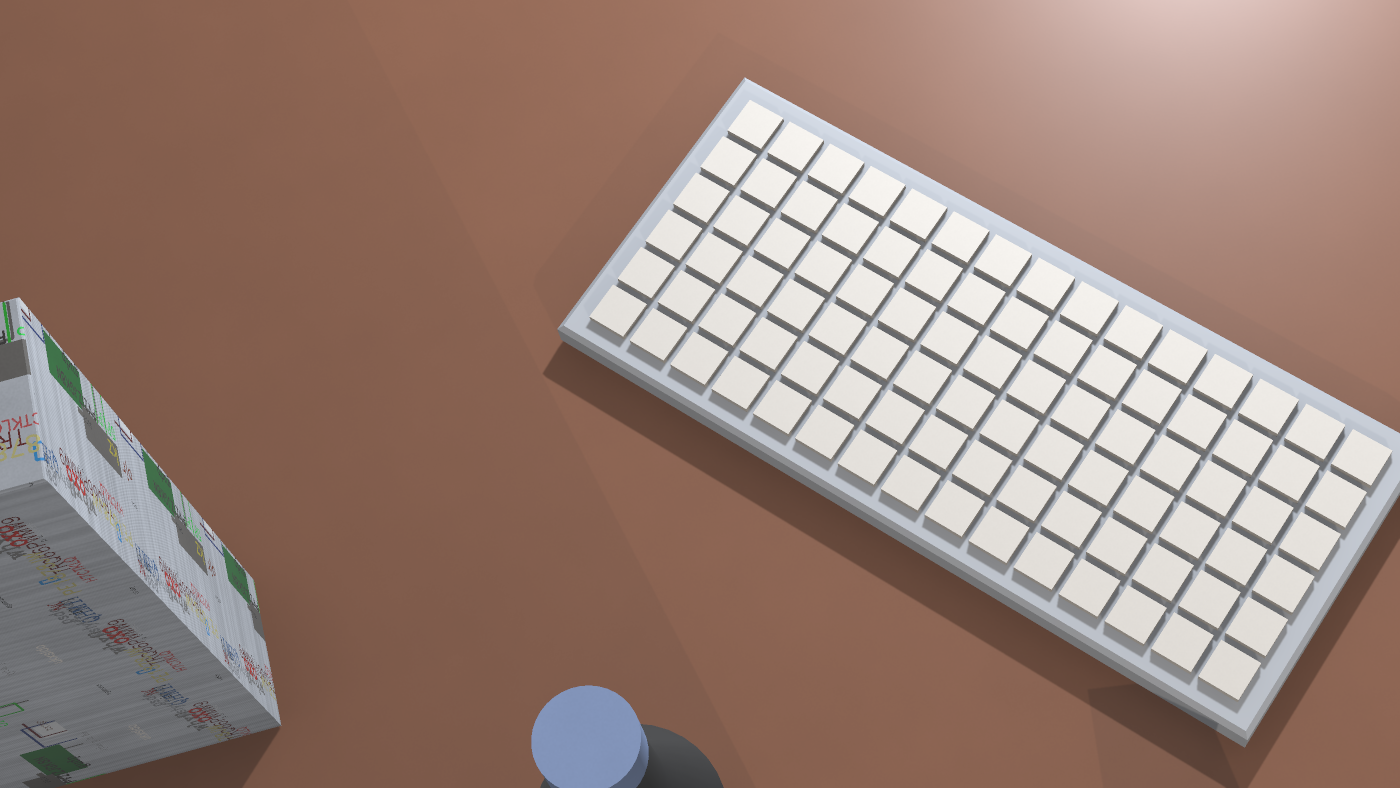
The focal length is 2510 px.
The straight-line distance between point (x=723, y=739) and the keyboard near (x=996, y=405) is 6 in.
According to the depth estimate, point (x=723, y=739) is 36 in from the camera.
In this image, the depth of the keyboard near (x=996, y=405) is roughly 37 in.
